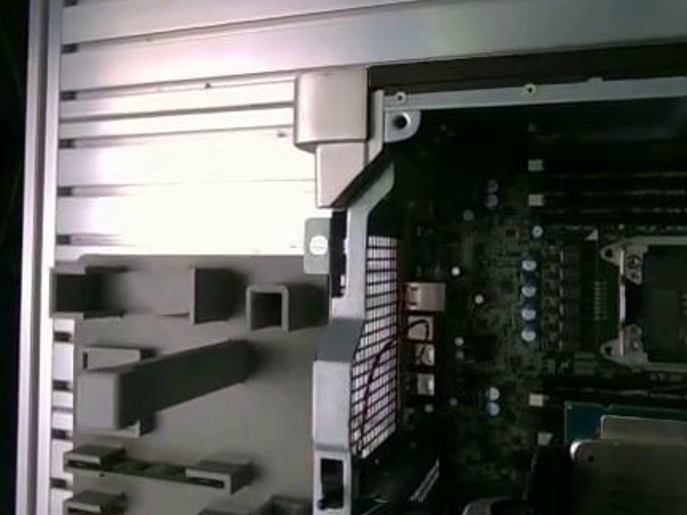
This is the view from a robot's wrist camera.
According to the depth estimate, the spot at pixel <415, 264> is 0.36m from the camera.
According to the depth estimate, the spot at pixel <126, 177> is 0.47m from the camera.
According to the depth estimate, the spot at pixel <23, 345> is 0.50m from the camera.
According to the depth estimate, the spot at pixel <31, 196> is 0.50m from the camera.
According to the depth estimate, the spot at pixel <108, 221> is 0.48m from the camera.
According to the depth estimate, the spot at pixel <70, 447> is 0.49m from the camera.
